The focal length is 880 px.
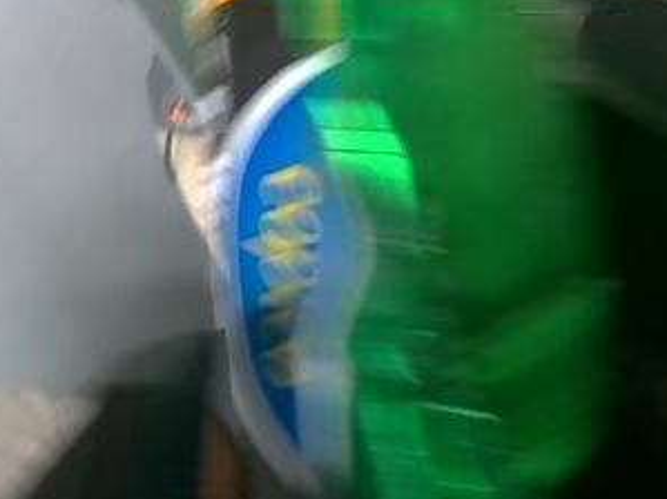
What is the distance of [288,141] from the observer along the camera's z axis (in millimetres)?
95

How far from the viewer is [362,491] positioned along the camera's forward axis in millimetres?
72

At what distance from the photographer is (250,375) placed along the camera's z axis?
0.105m

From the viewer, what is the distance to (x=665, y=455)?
7.0 centimetres

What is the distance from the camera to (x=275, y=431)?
0.099 meters

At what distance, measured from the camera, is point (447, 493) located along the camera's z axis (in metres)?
0.066

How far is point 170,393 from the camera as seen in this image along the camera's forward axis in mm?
85

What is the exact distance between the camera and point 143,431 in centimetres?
7.8
